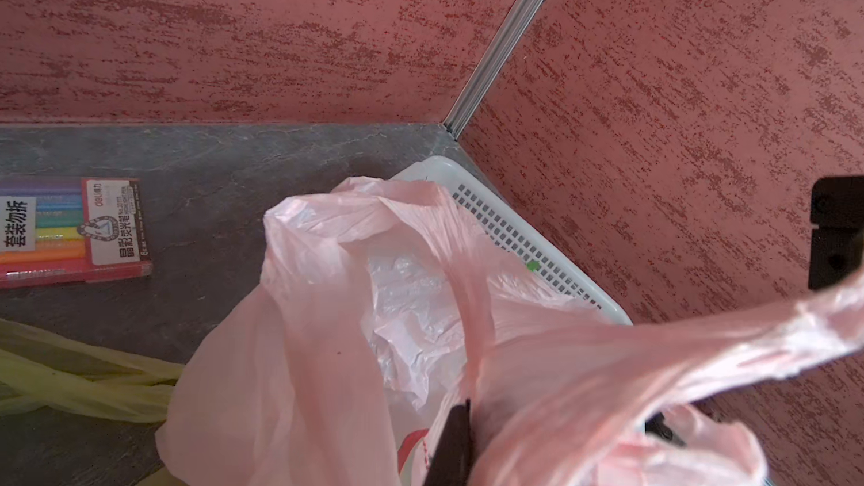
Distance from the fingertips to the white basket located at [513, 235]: 436 mm.
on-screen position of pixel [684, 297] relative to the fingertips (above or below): Above.
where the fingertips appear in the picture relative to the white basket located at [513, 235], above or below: Below.
